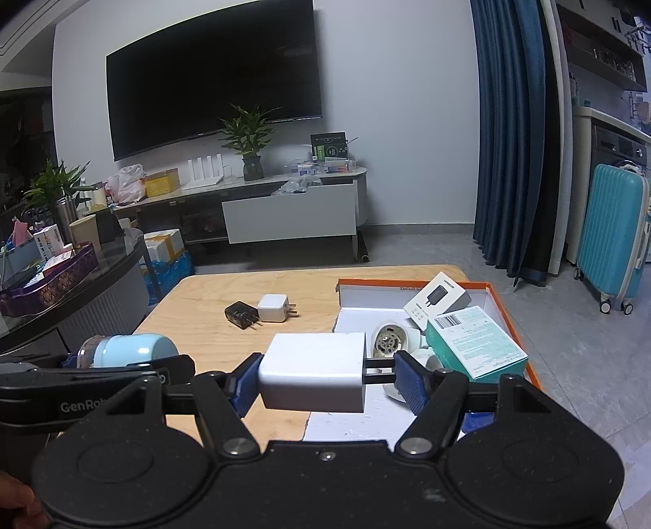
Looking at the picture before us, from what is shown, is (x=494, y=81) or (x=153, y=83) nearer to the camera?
(x=494, y=81)

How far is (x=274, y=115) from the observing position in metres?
1.40

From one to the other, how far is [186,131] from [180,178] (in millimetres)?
294

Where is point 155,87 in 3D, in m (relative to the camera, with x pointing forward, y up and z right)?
(1.273, 1.176, -1.022)

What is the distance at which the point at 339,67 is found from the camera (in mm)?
1314

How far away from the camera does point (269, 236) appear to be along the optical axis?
132.9 centimetres

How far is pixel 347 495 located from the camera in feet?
0.14

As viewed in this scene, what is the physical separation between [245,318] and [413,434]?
0.39 m

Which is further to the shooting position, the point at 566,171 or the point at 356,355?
the point at 566,171

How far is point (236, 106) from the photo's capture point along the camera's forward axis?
4.437 ft

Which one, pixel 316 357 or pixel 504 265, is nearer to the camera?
pixel 316 357

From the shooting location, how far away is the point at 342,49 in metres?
1.26

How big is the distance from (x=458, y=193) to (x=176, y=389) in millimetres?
1827

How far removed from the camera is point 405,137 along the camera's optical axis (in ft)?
4.86

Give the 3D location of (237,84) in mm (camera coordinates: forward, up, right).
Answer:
(1308, 1085, -494)

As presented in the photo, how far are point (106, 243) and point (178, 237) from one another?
0.69 meters

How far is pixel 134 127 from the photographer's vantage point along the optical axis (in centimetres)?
138.7
